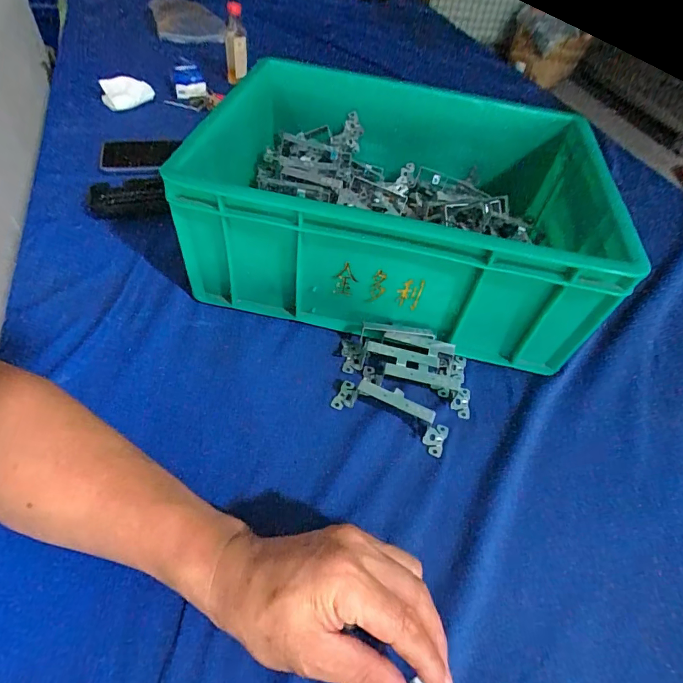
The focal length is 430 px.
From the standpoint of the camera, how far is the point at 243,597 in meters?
0.239

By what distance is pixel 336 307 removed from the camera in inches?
17.01

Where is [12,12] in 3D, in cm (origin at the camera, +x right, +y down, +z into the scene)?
(-76.7, -76.5, 99.6)

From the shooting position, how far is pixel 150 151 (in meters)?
0.600

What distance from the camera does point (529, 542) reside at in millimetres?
336

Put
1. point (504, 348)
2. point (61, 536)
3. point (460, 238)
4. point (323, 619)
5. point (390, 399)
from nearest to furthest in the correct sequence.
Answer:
point (323, 619)
point (61, 536)
point (460, 238)
point (390, 399)
point (504, 348)

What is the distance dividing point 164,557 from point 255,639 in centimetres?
7.2

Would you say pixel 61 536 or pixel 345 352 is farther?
pixel 345 352

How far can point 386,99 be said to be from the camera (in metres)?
0.533

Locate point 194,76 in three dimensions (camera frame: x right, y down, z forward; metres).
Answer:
(-0.249, -0.448, 0.724)

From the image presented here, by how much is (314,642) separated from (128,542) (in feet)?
0.418

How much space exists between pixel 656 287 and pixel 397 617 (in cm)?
53.4

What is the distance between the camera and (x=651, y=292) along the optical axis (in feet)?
1.757

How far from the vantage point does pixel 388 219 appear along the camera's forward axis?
1.091 ft

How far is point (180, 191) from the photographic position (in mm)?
346

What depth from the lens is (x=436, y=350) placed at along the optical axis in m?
0.416

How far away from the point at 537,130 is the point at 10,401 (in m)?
0.602

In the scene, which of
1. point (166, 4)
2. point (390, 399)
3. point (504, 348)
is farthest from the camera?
point (166, 4)

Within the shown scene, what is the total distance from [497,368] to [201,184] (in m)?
0.327

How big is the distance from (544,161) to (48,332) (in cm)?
61.7

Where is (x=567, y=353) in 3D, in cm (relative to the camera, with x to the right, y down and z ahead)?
(22.1, 1.2, 41.9)

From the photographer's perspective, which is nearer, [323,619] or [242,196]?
[323,619]

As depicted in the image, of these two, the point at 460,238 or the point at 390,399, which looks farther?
the point at 390,399
